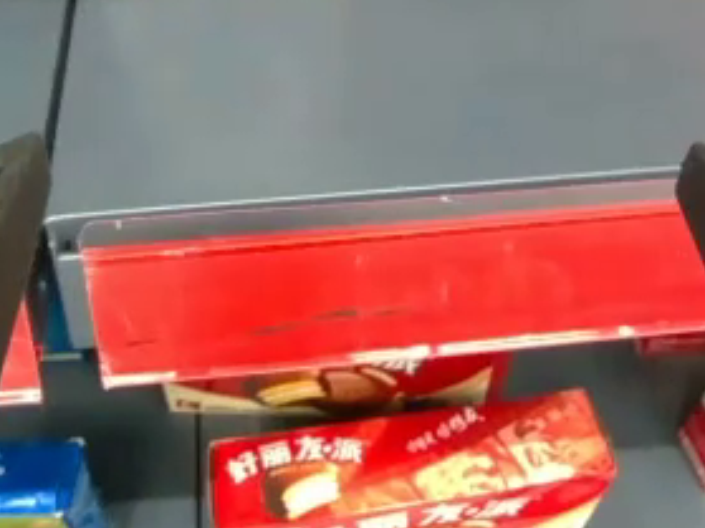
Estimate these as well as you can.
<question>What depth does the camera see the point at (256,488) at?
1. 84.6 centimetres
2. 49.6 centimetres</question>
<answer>2</answer>
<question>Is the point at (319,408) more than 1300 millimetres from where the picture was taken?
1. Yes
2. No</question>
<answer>2</answer>
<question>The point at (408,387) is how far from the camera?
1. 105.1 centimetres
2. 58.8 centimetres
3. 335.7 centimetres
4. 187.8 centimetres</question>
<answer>2</answer>
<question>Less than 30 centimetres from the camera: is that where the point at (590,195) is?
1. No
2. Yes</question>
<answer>2</answer>
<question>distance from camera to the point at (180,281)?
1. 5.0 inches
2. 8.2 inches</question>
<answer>2</answer>
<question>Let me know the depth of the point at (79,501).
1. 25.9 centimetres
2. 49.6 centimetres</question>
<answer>2</answer>
